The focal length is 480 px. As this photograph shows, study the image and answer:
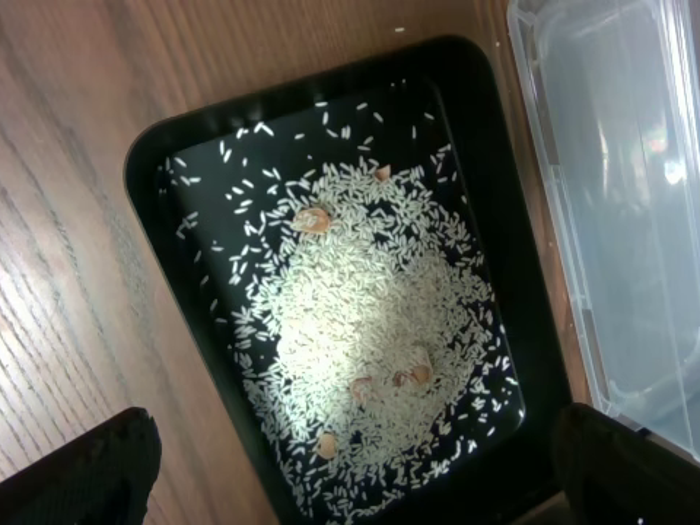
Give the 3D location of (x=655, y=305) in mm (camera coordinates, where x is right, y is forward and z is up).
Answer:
(233, 356, -33)

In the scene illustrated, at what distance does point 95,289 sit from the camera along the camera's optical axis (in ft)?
0.784

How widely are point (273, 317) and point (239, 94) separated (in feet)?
0.397

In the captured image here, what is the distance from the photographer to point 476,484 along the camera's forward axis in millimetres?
324

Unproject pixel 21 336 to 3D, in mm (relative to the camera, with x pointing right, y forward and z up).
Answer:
(-161, 231, -36)

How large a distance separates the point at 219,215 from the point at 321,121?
0.075 meters

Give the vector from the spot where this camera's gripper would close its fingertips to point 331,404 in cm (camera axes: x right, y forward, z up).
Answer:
(-1.1, 19.0, -5.2)

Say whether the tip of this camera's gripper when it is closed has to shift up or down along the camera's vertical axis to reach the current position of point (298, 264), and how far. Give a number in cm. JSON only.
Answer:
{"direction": "up", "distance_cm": 3.3}

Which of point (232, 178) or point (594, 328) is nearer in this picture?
point (232, 178)

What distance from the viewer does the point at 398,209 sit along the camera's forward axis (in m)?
0.282

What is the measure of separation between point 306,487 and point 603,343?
0.766ft

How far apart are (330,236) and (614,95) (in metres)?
0.219

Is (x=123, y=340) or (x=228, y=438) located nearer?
(x=123, y=340)

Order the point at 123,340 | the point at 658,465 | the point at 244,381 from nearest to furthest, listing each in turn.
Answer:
the point at 658,465, the point at 123,340, the point at 244,381

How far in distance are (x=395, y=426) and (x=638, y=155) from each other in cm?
25.2

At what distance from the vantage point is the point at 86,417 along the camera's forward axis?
0.806 feet

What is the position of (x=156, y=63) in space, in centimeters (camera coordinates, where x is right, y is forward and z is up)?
(-9.5, 23.3, 9.8)

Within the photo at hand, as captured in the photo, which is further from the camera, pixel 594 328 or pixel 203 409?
pixel 594 328

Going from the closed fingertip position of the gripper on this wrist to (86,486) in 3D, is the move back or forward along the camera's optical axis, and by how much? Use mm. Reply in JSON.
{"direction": "back", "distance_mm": 24}

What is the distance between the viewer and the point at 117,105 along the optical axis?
0.756 ft

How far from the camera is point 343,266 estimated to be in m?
0.275

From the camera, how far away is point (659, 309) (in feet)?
1.174

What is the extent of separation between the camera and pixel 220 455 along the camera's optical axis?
0.886 feet

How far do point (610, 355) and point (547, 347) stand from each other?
3.43 inches

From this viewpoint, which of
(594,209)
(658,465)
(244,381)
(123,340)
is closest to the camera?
(658,465)

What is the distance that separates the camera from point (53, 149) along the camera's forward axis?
22.5cm

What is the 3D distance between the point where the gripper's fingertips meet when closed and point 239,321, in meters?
0.177
